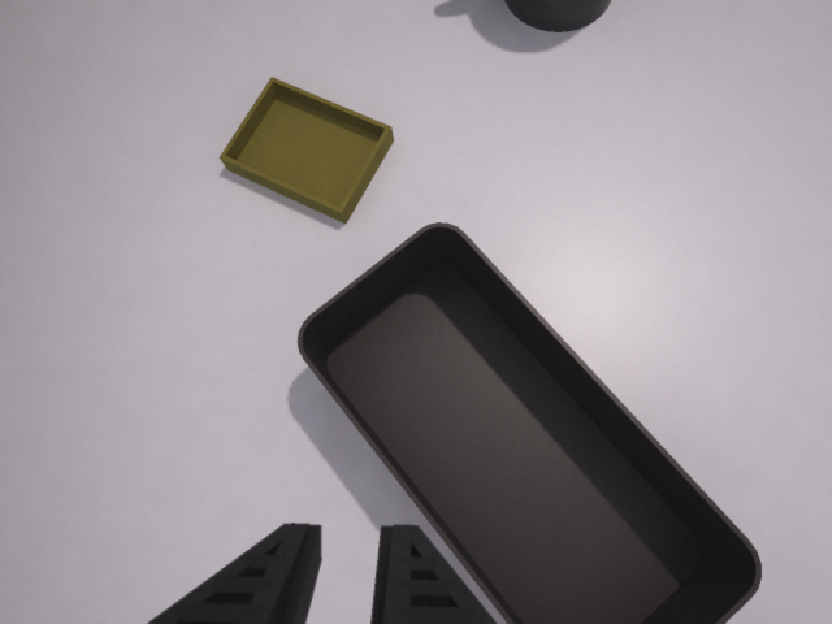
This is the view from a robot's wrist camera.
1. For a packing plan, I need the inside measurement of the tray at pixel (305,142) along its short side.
67 mm.
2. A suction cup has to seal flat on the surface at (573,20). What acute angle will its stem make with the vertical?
90°.
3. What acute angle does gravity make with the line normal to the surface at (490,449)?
0°.
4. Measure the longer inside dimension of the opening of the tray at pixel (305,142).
94 mm.
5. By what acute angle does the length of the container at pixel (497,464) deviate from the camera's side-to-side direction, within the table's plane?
51°.
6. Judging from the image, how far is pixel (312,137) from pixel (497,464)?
269 mm.
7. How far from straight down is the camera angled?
16°.
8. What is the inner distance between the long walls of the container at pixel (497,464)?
111 mm.
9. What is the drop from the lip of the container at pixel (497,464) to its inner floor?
68 mm.
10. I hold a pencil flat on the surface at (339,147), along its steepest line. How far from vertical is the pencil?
90°.
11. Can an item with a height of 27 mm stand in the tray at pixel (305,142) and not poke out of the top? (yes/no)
No.
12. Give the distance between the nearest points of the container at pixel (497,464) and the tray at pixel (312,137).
64 mm.
